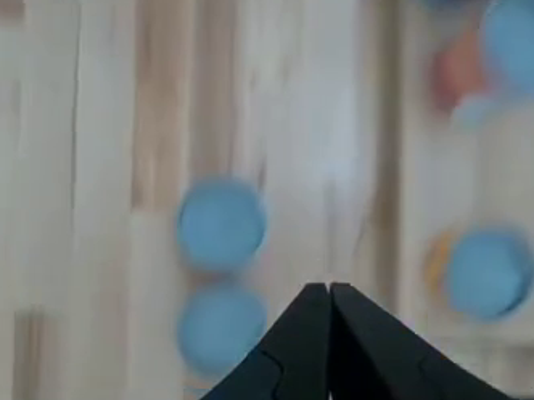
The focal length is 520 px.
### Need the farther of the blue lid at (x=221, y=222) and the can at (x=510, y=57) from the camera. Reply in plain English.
Of the blue lid at (x=221, y=222) and the can at (x=510, y=57), the camera is farther from the blue lid.

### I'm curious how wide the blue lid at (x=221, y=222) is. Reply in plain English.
Measured across, the blue lid at (x=221, y=222) comes to 0.059 m.

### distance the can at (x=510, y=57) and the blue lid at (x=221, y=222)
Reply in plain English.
Straight-line distance, the can at (x=510, y=57) to the blue lid at (x=221, y=222): 0.207 m.

